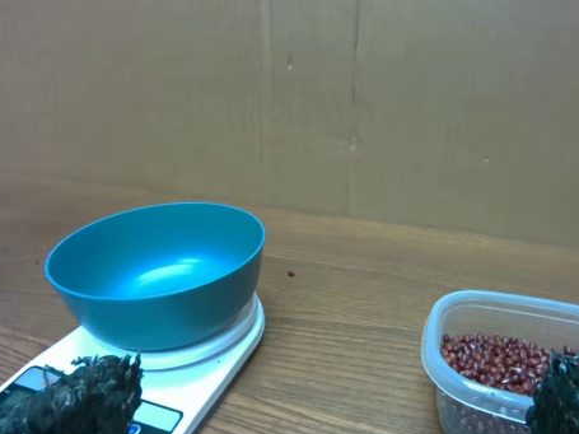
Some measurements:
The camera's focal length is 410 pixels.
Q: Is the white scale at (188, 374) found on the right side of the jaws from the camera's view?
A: no
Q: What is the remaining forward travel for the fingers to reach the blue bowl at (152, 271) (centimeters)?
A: Still 27.1cm.
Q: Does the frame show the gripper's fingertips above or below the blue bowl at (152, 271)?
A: The gripper's fingertips appear below the blue bowl at (152, 271) in the frame.
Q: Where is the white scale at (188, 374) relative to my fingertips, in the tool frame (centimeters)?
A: Shift 11.8cm left, 16.1cm down and 16.5cm forward.
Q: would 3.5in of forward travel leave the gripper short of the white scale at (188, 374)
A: yes
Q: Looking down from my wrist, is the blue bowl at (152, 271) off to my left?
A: yes
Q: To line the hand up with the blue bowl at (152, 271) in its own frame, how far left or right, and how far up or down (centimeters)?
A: You'd move 18.7cm left and 13.4cm down.
